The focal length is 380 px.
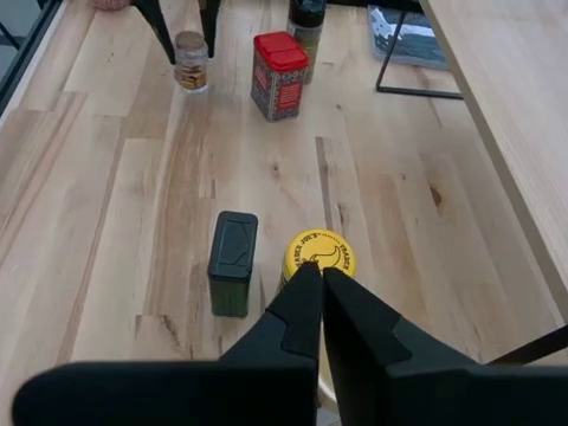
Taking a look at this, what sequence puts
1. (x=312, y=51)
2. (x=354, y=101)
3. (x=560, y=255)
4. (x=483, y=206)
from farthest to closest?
(x=354, y=101) → (x=312, y=51) → (x=483, y=206) → (x=560, y=255)

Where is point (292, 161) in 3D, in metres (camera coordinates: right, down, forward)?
(0.010, -0.060, 0.449)

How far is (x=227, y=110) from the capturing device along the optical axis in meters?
0.48

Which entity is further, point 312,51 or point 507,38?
point 312,51

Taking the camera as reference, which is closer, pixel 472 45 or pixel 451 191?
pixel 472 45

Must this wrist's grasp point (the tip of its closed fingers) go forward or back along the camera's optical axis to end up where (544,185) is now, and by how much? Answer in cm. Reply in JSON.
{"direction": "forward", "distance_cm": 15.8}

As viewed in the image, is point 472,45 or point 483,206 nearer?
point 472,45

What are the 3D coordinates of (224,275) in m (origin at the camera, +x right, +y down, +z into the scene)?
(-0.042, 0.044, 0.271)

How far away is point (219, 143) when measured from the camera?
0.45 metres

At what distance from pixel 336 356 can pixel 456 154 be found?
0.47 metres

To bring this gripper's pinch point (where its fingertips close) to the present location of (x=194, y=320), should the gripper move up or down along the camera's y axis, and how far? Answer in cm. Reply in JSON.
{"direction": "down", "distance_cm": 7.3}

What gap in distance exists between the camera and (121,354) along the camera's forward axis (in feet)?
1.01

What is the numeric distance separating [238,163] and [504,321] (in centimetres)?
31.8

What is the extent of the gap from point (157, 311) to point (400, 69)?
48.6 centimetres

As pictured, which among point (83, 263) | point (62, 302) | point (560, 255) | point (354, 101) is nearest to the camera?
point (560, 255)

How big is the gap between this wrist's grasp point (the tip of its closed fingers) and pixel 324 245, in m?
0.15

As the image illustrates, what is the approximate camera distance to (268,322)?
0.232 ft

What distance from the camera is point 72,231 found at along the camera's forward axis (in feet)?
1.20

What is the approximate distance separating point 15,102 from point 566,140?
0.56 meters

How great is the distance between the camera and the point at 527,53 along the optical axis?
0.37 metres

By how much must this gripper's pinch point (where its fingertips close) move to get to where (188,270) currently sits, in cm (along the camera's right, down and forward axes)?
(-10.0, 3.4, 24.8)

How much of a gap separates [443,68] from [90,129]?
51.0 cm

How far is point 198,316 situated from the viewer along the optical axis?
33.4 cm

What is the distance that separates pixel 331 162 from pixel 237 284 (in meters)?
0.23

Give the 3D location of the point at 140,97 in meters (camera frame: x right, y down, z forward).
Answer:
(-0.179, -0.144, 0.479)

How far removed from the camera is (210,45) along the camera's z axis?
0.43 m

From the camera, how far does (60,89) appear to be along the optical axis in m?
0.47
